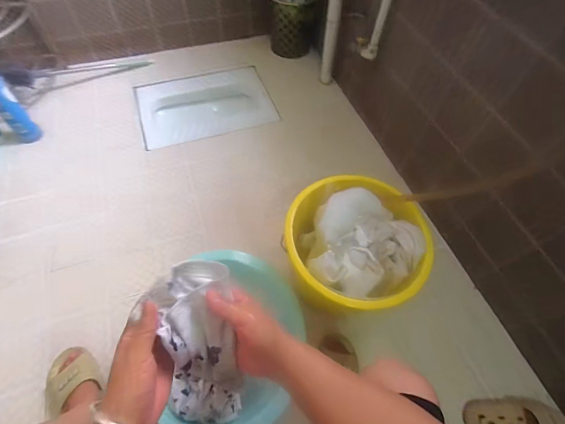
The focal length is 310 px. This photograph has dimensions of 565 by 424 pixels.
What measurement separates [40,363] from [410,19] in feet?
4.604

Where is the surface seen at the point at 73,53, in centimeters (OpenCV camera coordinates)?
(-90.2, -68.4, 132.7)

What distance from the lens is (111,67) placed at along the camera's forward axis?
138.3 centimetres

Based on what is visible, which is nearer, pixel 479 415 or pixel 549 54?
pixel 549 54

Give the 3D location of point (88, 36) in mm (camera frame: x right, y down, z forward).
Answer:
(-827, -748, 1313)

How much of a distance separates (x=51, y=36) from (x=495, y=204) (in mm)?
1703

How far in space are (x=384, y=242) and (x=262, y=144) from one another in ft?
2.106

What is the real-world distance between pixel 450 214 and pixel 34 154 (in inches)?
56.81

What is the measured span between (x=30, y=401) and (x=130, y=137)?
882mm

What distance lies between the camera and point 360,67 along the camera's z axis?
3.963 feet

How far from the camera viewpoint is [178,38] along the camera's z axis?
144.5 centimetres

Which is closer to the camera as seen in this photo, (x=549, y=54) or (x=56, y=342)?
(x=549, y=54)

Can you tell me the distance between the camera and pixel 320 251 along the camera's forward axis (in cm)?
73.6

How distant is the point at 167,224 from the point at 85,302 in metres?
0.313

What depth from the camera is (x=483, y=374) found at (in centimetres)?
80.2

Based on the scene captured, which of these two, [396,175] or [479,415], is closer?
[479,415]

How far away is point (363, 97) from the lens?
1.261 metres

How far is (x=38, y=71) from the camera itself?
1226mm

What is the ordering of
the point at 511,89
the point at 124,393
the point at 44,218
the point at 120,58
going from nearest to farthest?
the point at 124,393, the point at 511,89, the point at 44,218, the point at 120,58

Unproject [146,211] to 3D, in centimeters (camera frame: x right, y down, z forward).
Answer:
(-45.9, -0.1, 104.1)

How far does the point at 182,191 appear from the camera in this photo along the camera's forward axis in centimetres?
109.6

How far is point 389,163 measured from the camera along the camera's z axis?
3.777ft

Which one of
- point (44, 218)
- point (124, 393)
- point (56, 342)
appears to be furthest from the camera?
point (44, 218)
